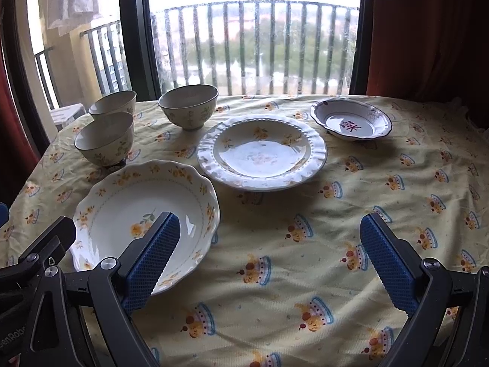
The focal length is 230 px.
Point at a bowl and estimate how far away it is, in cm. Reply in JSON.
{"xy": [182, 108], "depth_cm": 39.4}
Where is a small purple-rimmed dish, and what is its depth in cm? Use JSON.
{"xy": [347, 119], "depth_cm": 49.9}
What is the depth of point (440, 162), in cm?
38.1
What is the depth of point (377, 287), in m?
0.203
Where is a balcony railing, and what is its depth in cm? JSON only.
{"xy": [264, 46], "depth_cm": 73.7}
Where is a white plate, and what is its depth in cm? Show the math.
Position in the image: (253, 153)
Edges: (197, 152), (326, 152)
Apparent span = 326 - 197 = 129 px
True span ≈ 20.0 cm
Depth = focal length · true span / apparent span = 230 · 20.0 / 129 = 35.7 cm
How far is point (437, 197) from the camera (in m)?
0.306
